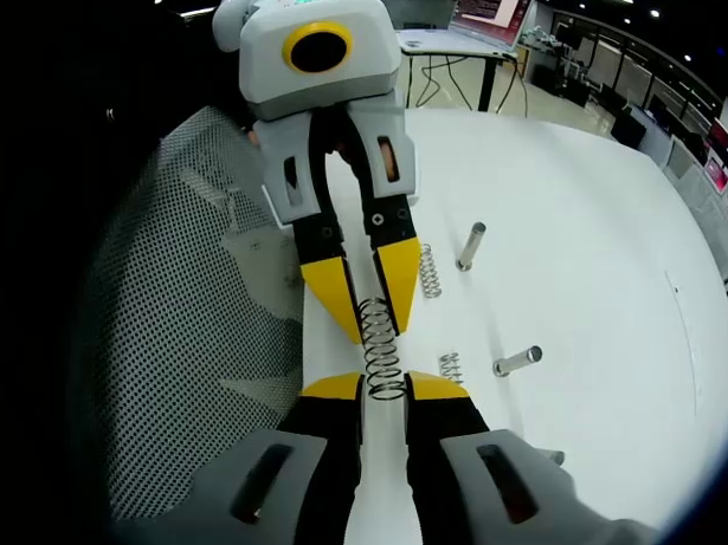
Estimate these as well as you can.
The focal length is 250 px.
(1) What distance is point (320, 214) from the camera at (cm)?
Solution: 11.7 cm
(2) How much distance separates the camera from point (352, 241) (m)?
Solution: 0.266 m
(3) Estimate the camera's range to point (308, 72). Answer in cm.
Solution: 7.7 cm
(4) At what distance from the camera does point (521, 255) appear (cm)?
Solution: 23.6 cm
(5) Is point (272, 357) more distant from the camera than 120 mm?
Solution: Yes
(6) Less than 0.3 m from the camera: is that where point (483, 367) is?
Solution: Yes
